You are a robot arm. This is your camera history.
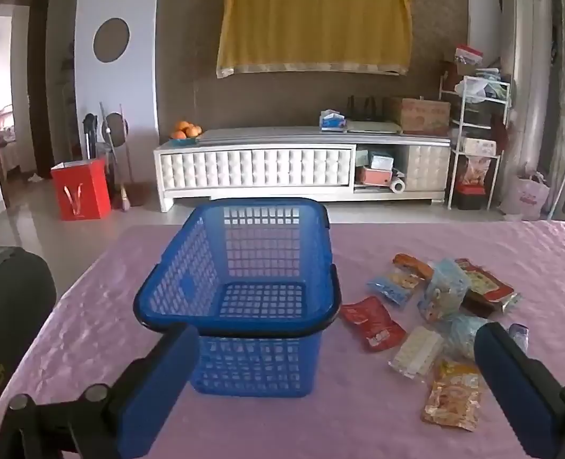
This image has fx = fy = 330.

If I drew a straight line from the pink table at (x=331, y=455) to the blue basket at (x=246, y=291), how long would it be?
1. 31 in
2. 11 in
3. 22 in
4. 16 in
2
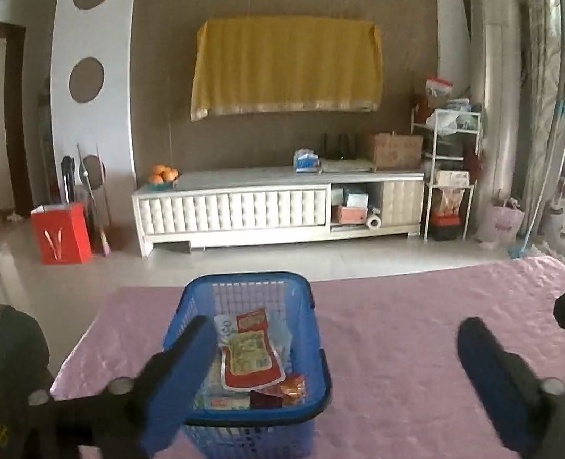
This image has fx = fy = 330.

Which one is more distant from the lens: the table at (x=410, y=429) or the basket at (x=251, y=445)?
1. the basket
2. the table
2
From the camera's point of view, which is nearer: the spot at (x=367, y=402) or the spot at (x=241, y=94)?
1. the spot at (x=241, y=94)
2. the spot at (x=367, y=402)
2
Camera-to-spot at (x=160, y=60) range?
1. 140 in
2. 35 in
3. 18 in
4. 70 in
4
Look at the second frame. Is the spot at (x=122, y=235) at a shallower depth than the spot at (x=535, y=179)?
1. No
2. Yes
1
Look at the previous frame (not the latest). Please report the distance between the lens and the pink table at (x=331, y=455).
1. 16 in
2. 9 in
2
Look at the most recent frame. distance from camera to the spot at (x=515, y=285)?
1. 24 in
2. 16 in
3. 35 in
1
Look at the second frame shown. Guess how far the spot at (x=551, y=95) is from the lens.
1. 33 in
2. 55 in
2
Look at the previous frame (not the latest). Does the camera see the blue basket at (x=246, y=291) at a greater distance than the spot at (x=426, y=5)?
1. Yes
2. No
2
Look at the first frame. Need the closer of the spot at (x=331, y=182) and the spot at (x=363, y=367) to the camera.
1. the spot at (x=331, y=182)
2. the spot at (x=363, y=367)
2
